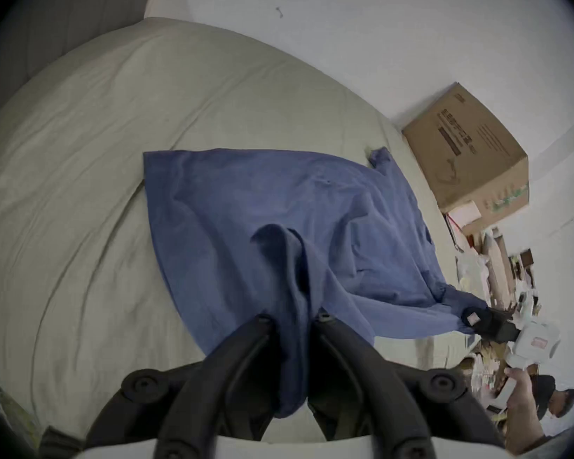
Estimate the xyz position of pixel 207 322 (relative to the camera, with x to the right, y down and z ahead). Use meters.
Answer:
(-0.068, 0.080, 0.150)

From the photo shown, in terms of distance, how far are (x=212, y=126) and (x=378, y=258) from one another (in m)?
0.329

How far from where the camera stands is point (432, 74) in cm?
63.3

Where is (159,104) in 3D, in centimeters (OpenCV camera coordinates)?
(-20.1, -19.2, 22.9)

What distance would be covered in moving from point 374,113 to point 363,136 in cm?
42.9

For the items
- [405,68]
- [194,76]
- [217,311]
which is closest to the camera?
[217,311]

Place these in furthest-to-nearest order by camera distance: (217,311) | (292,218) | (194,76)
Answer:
(194,76), (292,218), (217,311)

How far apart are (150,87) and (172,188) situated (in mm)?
238

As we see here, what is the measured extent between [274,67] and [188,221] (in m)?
0.595

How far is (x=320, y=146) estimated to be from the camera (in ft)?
1.237

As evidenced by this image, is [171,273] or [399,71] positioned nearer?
[171,273]

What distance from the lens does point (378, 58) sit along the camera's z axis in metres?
0.640

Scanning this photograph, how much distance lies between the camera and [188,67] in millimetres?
300

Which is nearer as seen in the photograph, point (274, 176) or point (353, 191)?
point (274, 176)

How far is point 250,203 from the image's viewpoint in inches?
8.63

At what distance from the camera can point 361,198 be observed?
0.329 metres

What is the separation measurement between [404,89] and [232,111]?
100.8cm

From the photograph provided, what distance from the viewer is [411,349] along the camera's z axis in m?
0.276

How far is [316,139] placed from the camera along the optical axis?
38.3 centimetres

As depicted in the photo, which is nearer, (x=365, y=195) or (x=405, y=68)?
(x=365, y=195)

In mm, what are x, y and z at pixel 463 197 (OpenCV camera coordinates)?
(749, -132, 617)

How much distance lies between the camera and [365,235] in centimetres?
29.5

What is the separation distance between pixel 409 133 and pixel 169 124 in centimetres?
121.4
